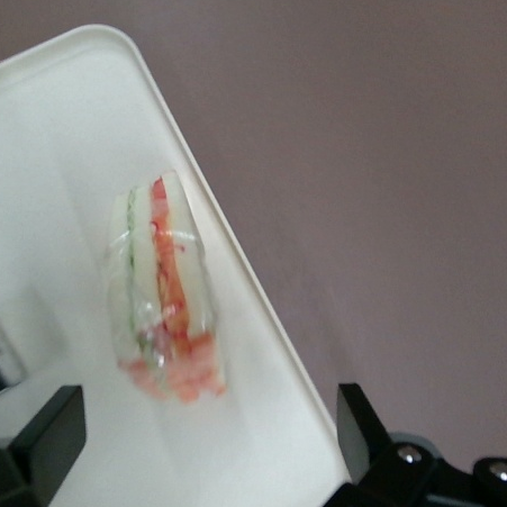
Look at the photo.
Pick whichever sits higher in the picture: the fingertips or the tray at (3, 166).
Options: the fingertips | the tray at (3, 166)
the tray at (3, 166)
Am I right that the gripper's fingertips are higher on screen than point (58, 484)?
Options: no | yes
yes
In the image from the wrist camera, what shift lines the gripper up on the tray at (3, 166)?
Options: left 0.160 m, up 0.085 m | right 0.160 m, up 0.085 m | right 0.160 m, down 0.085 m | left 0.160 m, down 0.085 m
left 0.160 m, up 0.085 m
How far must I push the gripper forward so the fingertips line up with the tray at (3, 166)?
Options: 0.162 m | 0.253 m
0.162 m
